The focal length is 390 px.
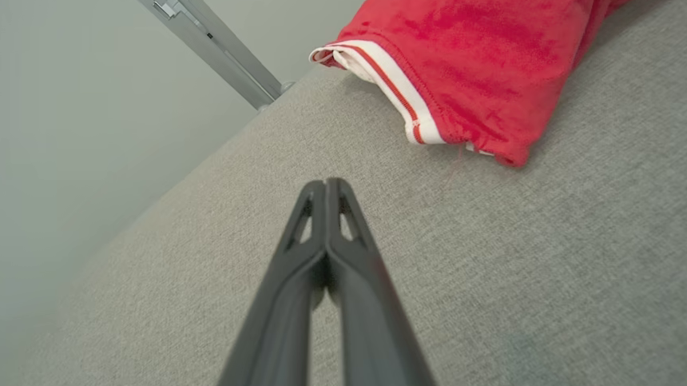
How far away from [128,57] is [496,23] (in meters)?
0.61

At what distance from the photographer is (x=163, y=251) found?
0.35 metres

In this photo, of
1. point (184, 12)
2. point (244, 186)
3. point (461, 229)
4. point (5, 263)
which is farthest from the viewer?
point (5, 263)

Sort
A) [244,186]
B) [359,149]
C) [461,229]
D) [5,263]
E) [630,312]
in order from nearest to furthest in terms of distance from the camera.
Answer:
[630,312] < [461,229] < [359,149] < [244,186] < [5,263]

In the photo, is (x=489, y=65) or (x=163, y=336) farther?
(x=163, y=336)

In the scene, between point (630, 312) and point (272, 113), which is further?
point (272, 113)

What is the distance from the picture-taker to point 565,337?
149mm

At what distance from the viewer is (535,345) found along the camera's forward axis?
15.3 cm

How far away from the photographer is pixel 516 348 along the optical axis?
0.16 m

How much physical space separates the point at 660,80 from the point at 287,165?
0.745 ft

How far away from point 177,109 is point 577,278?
67.6 cm

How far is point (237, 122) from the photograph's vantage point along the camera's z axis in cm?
72.7

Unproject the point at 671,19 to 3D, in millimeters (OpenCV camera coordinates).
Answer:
(161, -85, 192)

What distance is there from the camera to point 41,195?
0.69 m

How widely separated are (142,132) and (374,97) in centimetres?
55.3

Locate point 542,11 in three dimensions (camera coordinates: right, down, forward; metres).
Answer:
(0.096, -0.087, 0.188)

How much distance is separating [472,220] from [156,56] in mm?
619

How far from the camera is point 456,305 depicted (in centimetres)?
17.5

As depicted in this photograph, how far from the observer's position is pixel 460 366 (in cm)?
16.3

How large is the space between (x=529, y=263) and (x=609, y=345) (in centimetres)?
3.8

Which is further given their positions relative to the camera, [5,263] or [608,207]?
[5,263]

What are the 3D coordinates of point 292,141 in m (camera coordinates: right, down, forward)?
(-0.043, -0.042, 0.320)

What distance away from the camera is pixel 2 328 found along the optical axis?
2.711 feet
